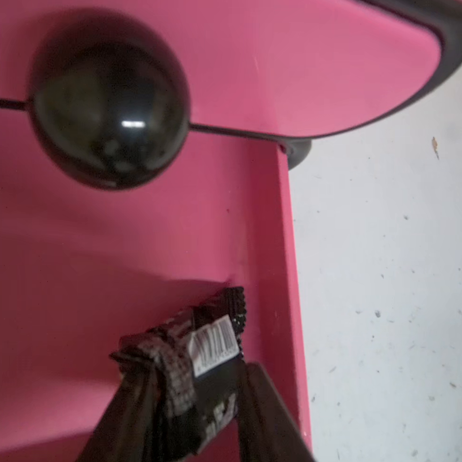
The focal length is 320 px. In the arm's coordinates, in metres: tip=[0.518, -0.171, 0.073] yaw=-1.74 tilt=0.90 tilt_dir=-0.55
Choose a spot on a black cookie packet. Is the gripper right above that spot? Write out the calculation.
Black cookie packet: pixel (210, 343)
Going straight down, the gripper lands at: (188, 374)
Error right in the image ≈ 0.012 m
Error up in the image ≈ 0.008 m
Image right, in the arm's axes = (cos(yaw), sin(yaw)) = (cos(-1.74), sin(-1.74)) = (-0.168, -0.986)
Image up, in the arm's axes = (-sin(yaw), cos(yaw)) = (0.986, -0.168)
Move = error right × image right + error up × image up = 0.012 × (-0.168, -0.986) + 0.008 × (0.986, -0.168) = (0.006, -0.013) m
Goal = tip + move = (0.518, -0.171) + (0.006, -0.013) = (0.524, -0.184) m
Length of the move = √(0.006² + (-0.013)²) = 0.014 m
Lined up (within 0.02 m)? 0.014 < 0.02, so yes
